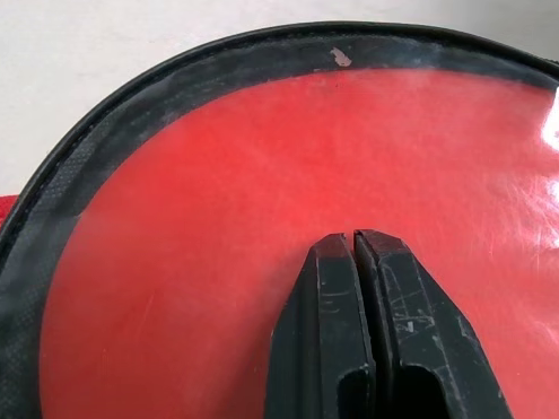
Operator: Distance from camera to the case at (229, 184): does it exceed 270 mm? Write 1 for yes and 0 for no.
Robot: 0
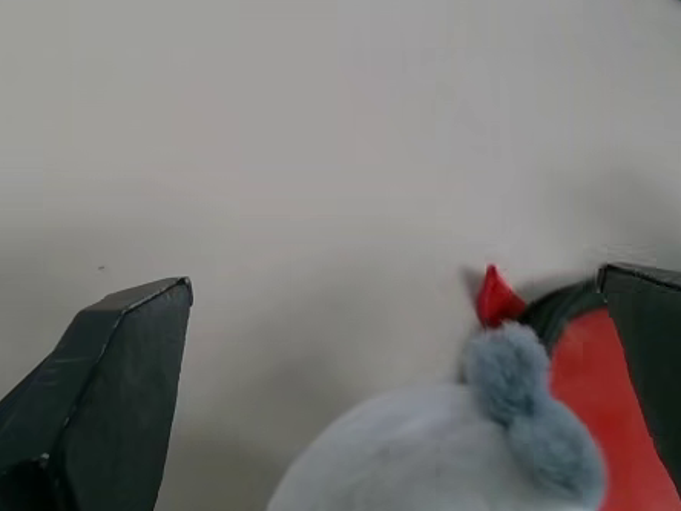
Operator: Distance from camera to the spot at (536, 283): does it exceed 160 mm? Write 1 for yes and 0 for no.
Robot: 1
